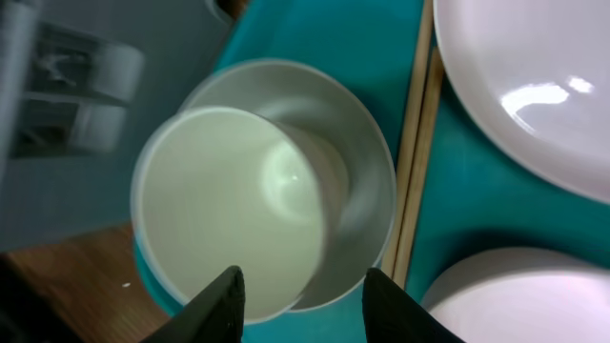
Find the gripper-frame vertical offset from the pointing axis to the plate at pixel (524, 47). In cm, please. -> 6.4 centimeters up
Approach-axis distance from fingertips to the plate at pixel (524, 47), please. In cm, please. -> approx. 9.1 centimeters
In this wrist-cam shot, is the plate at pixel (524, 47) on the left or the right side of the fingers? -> right
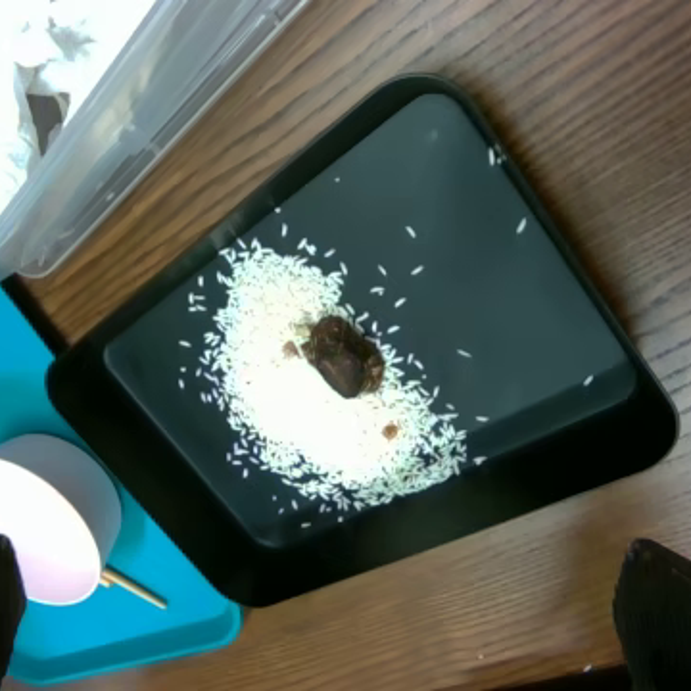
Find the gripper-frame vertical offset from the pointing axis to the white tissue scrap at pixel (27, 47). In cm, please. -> 7.7 centimeters up
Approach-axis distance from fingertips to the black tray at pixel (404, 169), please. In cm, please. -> approx. 20.5 centimeters
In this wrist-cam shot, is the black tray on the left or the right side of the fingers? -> right
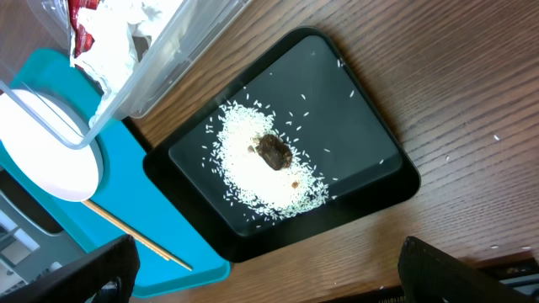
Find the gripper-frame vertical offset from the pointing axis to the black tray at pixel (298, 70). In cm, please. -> 3.1 centimeters up
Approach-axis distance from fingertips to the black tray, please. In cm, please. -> approx. 20.5 centimeters
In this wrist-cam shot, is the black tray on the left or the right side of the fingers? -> right
